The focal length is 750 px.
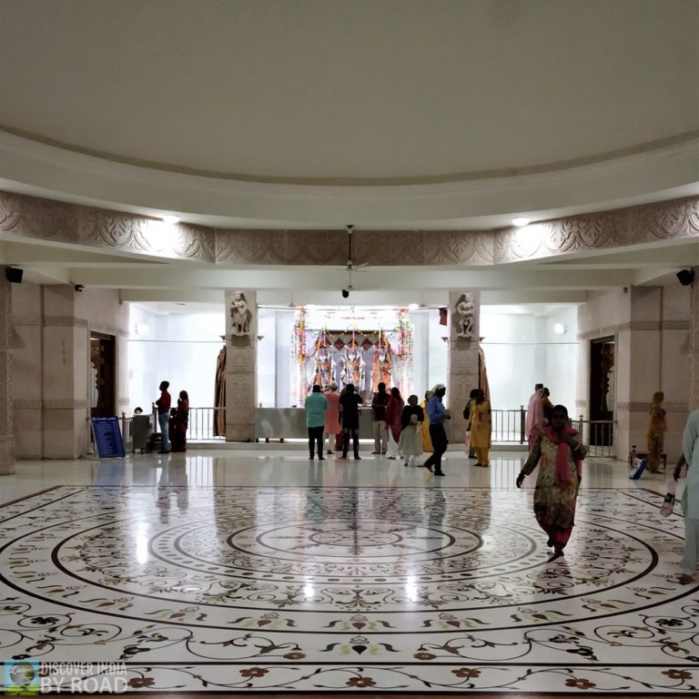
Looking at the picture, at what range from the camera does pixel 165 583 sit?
496 centimetres

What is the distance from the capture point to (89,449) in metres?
13.8

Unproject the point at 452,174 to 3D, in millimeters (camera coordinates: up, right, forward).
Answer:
(2031, 1197, 8672)

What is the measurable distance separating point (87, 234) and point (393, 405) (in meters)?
6.55

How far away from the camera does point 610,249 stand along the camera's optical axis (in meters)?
8.89

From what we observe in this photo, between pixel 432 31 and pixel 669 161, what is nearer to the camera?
pixel 432 31

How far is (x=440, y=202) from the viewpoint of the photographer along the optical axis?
9.16 metres

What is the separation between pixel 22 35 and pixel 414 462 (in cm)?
861

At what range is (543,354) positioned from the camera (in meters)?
19.4

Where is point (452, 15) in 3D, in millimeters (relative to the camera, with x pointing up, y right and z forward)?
(2198, 681, 4930)

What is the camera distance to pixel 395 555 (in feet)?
19.0

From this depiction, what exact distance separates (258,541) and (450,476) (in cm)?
500

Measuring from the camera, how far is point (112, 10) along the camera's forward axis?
4.85 meters

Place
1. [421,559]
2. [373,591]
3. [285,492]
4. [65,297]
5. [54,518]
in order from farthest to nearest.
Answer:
[65,297] > [285,492] > [54,518] > [421,559] > [373,591]

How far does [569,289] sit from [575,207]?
6.74 metres

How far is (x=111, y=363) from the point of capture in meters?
15.6

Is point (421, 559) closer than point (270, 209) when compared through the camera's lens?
Yes

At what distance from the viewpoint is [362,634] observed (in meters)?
4.01

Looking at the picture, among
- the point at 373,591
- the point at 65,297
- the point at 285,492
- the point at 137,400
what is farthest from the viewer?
the point at 137,400

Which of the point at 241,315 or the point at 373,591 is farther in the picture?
the point at 241,315

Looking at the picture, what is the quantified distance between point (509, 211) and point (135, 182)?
4.39 meters

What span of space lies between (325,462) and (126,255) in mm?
4938

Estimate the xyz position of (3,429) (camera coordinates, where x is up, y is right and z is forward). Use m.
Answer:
(-1.12, -4.87, 10.53)
